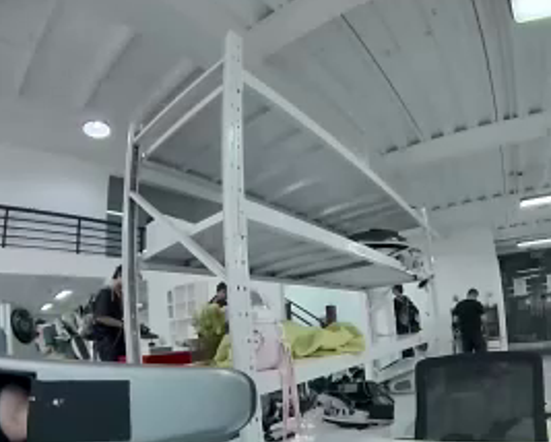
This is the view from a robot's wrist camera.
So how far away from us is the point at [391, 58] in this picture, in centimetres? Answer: 219.2cm
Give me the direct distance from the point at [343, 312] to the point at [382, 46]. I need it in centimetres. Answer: 384.7cm
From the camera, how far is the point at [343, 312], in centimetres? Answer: 480.2cm
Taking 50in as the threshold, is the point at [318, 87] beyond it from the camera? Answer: Yes
